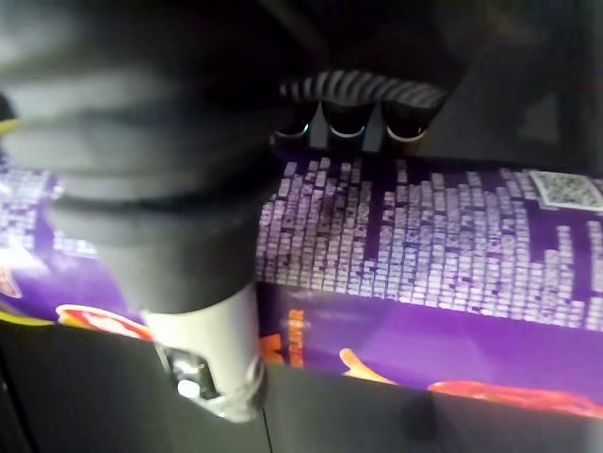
Along the camera's viewing axis, the surface at x=488, y=398 is 88 mm out.
The camera sees the surface at x=464, y=307 at a depth of 77 mm.
The scene depth at the surface at x=543, y=188 is 81 mm.
The 3D distance between the surface at x=415, y=98 and the surface at x=187, y=374 comes to 90 mm.
Measured point to point, the surface at x=543, y=188 and the surface at x=464, y=307 are 42 mm apart.
The photo places the surface at x=446, y=51 at a depth of 60 mm.
